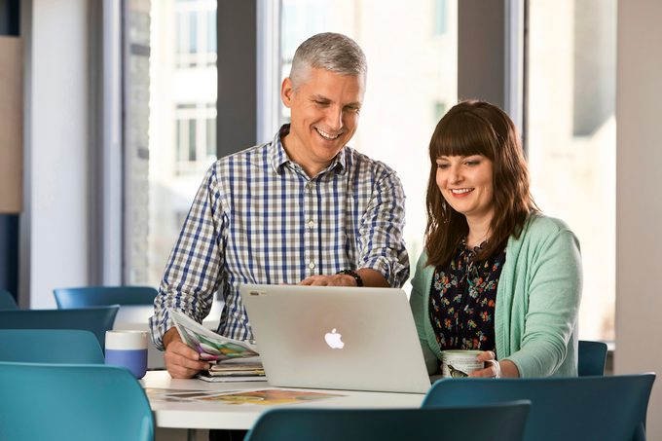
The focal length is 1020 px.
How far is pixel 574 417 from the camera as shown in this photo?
177cm

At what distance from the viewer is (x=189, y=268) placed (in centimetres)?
277

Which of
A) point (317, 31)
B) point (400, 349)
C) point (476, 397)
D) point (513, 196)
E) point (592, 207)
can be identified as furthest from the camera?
point (317, 31)

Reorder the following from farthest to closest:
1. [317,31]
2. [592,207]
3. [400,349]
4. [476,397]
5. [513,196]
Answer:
[317,31], [592,207], [513,196], [400,349], [476,397]

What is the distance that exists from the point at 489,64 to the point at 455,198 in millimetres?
2468

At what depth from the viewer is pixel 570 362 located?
2459 mm

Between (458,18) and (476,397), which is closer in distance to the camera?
(476,397)

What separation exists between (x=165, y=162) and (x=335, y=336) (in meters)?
4.28

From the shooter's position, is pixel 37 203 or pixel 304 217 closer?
pixel 304 217

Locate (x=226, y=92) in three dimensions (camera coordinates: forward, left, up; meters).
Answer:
(5.78, 0.59, 0.72)

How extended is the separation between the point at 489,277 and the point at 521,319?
16cm

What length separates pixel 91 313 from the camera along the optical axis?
3744 mm

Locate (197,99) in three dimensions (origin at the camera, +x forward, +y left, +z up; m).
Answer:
(6.07, 0.80, 0.72)

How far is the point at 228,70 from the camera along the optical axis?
5.77 metres

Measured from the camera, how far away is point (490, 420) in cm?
146

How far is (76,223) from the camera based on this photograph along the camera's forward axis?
6.44 meters

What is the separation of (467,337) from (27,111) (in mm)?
4241

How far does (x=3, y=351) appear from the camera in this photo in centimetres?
258

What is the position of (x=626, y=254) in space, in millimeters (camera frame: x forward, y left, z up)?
(4090, -1189, -137)

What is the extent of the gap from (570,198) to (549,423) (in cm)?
310

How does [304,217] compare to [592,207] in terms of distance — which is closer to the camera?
[304,217]

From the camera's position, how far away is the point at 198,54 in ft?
19.9

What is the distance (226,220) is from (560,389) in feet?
4.33
